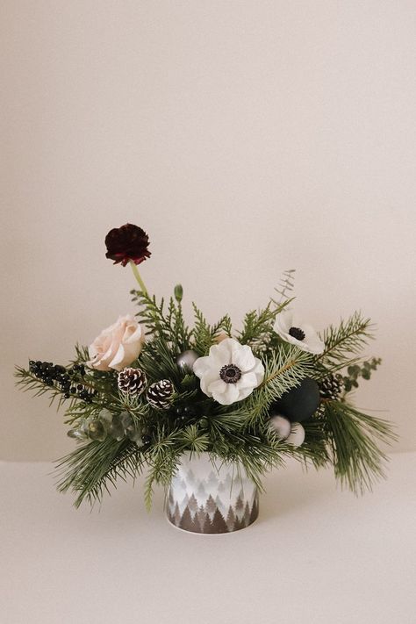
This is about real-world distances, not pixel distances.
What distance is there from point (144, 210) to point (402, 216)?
469 millimetres

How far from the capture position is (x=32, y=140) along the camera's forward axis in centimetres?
118

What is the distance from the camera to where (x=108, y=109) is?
1.19 m

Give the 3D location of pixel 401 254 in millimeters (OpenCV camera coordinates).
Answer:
(355, -106, 1239)

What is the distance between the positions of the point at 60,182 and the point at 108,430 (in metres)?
0.54

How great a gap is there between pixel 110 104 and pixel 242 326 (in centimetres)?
46

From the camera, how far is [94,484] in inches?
33.5

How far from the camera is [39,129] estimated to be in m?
1.18

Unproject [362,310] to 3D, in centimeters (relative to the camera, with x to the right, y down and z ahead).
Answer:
(28, 0, 124)

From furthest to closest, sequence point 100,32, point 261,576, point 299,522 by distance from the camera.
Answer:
1. point 100,32
2. point 299,522
3. point 261,576

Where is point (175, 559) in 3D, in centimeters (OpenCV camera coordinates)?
(-4, 31, 85)

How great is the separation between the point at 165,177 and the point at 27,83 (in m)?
0.28

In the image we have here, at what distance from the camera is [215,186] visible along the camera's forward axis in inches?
47.7

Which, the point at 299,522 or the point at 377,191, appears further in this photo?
the point at 377,191

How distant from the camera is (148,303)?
0.88m

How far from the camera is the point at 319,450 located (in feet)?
2.96

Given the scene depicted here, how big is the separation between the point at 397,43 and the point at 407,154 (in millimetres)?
196

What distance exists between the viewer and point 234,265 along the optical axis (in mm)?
1220

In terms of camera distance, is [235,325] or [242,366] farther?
[235,325]

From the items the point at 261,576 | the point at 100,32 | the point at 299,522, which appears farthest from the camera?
the point at 100,32

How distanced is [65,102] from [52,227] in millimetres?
219

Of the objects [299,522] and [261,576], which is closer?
[261,576]

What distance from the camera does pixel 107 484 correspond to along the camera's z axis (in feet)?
3.60
